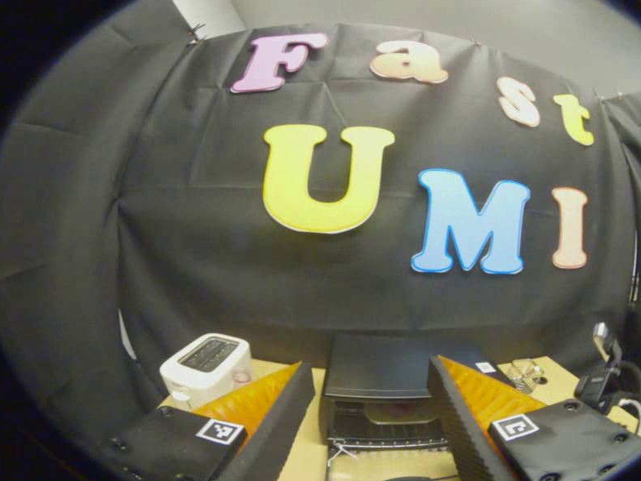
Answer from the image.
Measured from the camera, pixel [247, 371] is 356 mm away.
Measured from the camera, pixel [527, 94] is 555 mm away.
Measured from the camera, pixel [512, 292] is 592 mm away.
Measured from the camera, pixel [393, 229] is 636 mm away.
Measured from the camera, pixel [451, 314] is 626 mm away.
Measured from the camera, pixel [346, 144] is 655 mm away.
